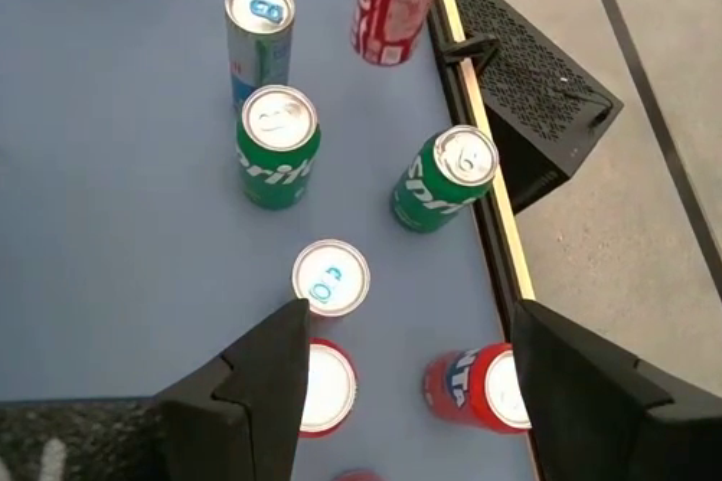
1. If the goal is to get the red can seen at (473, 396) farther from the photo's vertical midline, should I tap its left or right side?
left
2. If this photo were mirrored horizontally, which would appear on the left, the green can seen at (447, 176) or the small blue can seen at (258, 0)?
the green can
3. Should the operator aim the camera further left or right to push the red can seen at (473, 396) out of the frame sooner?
left
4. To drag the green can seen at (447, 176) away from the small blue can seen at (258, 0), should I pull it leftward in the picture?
no
